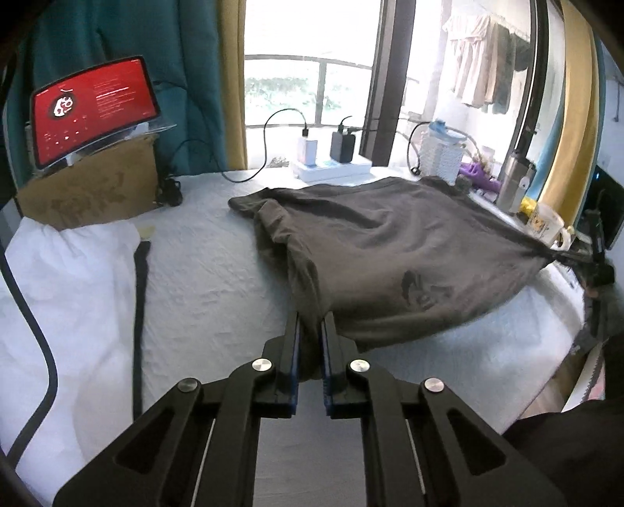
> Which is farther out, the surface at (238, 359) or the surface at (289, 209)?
the surface at (289, 209)
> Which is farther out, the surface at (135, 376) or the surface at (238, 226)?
the surface at (238, 226)
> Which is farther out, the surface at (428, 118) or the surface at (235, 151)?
the surface at (428, 118)
